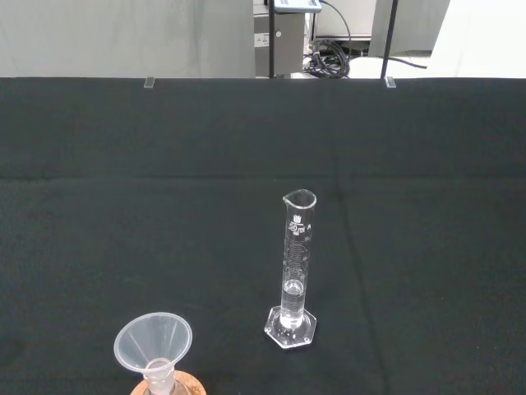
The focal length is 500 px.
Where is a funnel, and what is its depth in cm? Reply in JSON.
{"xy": [154, 342], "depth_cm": 44.0}
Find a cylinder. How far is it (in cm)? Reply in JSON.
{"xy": [293, 271], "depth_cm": 51.3}
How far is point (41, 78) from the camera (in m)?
1.030
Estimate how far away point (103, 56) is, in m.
1.759
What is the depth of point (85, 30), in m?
1.685
